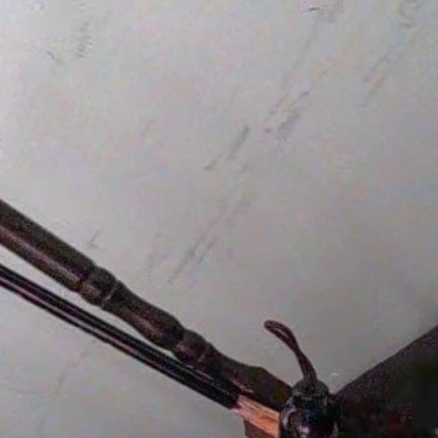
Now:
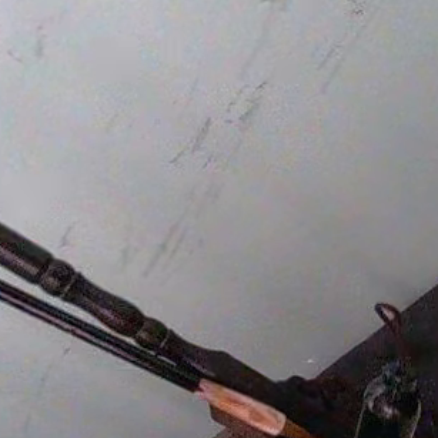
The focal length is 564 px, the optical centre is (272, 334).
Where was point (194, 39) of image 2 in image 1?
[238, 45]
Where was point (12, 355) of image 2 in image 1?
[30, 356]
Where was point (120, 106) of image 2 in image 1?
[158, 110]
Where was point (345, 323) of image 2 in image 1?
[372, 337]
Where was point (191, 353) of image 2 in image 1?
[229, 368]
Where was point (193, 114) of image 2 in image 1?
[231, 122]
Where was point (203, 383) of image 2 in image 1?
[241, 399]
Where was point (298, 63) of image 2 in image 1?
[343, 74]
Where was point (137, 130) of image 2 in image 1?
[173, 135]
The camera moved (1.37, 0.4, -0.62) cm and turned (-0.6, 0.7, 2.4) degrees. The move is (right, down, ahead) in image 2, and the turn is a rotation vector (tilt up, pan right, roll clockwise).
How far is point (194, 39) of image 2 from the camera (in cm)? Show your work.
Same point in image 1: (238, 45)
Lens distortion: small
With the camera's turn undone = (238, 45) rotated by (0.6, -0.7, -2.4) degrees = (219, 39)
Parallax in x = 219 - 194 = 25 px
Pixels from centre = 219 - 272 = -53 px
Depth = (focal length × move right - pixels from centre × move ahead) / parallax = (564 × 1.37 - (-53) × (-0.62)) / 25 = (772.68 - 32.86) / 25 = 739.82 / 25 = 29.6 cm
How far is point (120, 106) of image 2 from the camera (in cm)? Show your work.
Same point in image 1: (158, 110)
Lens distortion: small
With the camera's turn undone = (158, 110) rotated by (0.6, -0.7, -2.4) degrees = (141, 108)
Parallax in x = 141 - 120 = 21 px
Pixels from centre = 141 - 272 = -131 px
Depth = (focal length × move right - pixels from centre × move ahead) / parallax = (564 × 1.37 - (-131) × (-0.62)) / 21 = (772.68 - 81.22) / 21 = 691.46 / 21 = 32.9 cm
